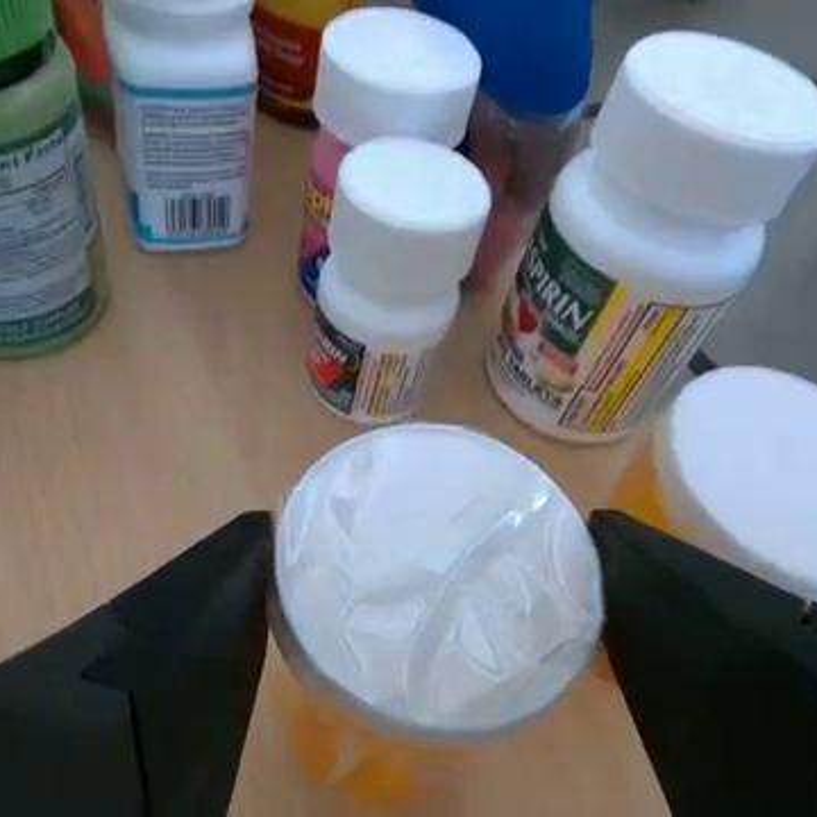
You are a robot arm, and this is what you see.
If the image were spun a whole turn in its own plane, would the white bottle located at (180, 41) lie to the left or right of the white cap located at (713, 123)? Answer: Left.
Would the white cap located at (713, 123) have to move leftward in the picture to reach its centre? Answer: Yes.
